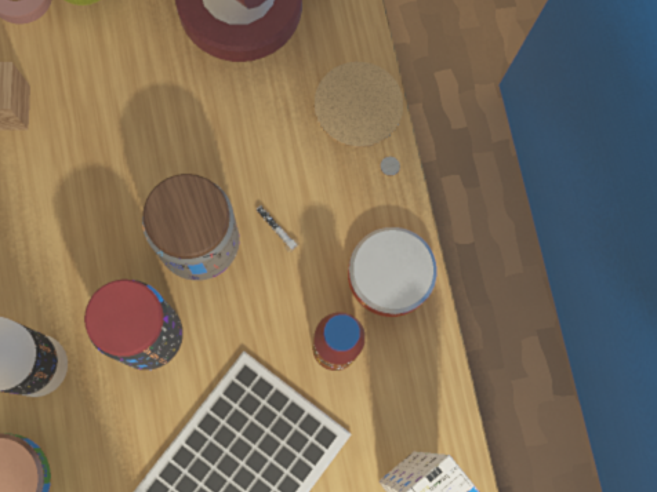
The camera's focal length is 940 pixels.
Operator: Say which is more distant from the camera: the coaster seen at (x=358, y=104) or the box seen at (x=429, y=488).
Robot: The coaster.
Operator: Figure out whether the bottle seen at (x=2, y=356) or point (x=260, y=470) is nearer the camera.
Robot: The bottle seen at (x=2, y=356).
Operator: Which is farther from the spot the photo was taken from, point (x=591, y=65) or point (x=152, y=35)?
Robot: Point (x=591, y=65).
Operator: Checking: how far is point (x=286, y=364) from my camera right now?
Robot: 919 mm.
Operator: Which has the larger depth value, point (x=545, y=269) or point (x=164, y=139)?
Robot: Point (x=545, y=269).
